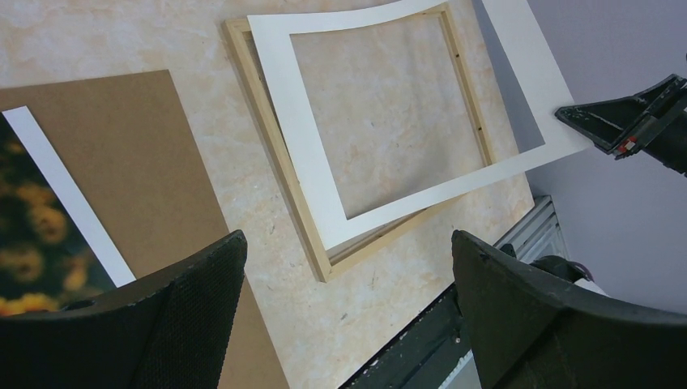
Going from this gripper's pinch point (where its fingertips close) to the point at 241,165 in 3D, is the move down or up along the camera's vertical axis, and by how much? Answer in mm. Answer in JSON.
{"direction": "up", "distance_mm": 53}

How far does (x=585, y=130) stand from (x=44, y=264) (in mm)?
602

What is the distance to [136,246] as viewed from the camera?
1.124 feet

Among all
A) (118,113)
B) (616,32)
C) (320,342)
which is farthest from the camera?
(616,32)

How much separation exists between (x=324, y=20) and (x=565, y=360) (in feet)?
1.69

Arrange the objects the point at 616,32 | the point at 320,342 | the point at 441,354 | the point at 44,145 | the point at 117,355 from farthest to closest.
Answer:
the point at 616,32
the point at 441,354
the point at 320,342
the point at 44,145
the point at 117,355

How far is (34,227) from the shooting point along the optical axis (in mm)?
300

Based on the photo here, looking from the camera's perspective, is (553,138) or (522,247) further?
(522,247)

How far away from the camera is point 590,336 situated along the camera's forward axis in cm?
6.3

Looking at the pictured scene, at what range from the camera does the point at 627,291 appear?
78.9 cm

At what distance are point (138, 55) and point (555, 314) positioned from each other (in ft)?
1.39

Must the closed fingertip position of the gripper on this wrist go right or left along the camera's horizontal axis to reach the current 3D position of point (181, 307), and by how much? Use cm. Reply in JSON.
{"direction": "left", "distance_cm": 4.4}

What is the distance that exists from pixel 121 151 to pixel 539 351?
38.4cm

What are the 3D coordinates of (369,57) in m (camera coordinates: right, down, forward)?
(0.032, -0.213, 0.542)

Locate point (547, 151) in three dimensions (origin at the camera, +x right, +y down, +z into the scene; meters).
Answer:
(0.265, -0.057, 0.465)

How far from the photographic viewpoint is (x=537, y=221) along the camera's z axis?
783 mm

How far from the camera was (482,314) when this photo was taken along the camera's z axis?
114 mm

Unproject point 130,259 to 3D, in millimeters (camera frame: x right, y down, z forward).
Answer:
(-214, 64, 339)

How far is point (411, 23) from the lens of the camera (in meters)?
0.60

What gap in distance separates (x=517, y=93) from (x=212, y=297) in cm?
82.9

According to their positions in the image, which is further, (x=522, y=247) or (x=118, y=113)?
(x=522, y=247)

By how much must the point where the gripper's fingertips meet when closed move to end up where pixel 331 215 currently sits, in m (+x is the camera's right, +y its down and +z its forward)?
(-0.024, 0.008, 0.323)

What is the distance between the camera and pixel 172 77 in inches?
14.78

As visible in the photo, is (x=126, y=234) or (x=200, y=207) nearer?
(x=126, y=234)

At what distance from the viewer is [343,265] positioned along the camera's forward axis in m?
0.47

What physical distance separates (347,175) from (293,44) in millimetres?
190

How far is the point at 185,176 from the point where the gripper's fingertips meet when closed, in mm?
288
